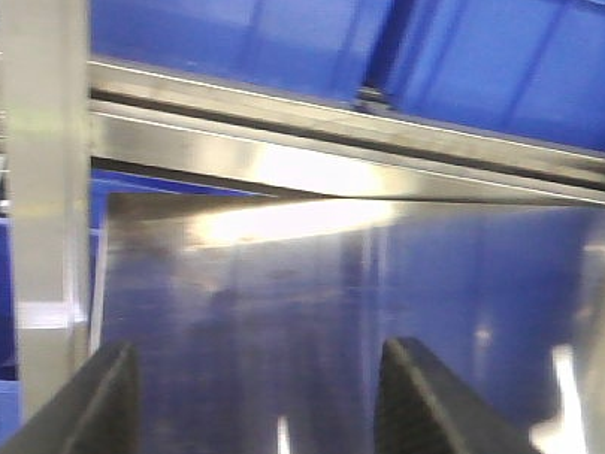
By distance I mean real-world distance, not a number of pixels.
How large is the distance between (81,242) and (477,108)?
42.1 cm

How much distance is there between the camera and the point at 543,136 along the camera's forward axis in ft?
2.644

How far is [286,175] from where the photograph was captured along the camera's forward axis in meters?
0.660

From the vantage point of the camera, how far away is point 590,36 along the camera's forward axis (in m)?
0.752

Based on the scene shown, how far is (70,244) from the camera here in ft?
2.058

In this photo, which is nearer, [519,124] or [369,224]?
[369,224]

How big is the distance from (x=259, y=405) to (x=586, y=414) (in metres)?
0.205

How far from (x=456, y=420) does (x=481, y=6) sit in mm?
678

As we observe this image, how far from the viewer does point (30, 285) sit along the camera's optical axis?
637mm

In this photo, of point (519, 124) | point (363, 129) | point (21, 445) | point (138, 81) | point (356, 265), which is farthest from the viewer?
point (519, 124)

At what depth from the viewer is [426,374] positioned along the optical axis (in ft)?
0.349

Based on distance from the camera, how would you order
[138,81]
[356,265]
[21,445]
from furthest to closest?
[138,81] > [356,265] > [21,445]

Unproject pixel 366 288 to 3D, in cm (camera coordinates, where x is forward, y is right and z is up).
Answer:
(55.5, 4.7, -4.6)

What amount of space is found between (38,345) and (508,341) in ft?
1.338

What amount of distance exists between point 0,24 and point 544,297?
0.457 metres

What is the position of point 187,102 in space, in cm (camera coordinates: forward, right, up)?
(64.9, -10.3, 11.1)

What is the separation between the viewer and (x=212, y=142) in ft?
2.060

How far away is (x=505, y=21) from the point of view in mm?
726

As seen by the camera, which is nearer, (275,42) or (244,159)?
(244,159)

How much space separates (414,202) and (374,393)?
10.72 inches

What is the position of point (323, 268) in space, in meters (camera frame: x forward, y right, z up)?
(0.569, 0.015, -0.032)

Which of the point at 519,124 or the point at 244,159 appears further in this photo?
the point at 519,124

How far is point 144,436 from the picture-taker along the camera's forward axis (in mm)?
402
